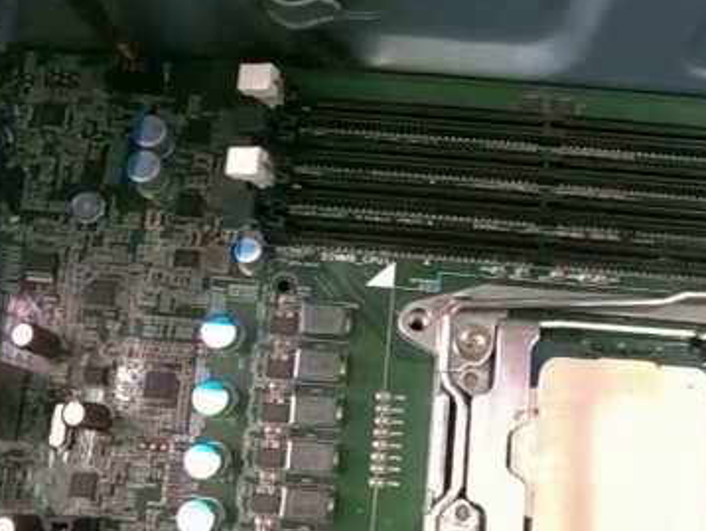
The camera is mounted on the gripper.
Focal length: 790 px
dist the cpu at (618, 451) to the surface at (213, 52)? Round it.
14 cm

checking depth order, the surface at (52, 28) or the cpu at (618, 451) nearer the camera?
the cpu at (618, 451)

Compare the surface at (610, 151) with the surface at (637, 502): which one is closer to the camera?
the surface at (637, 502)

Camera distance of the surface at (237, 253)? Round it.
18 cm

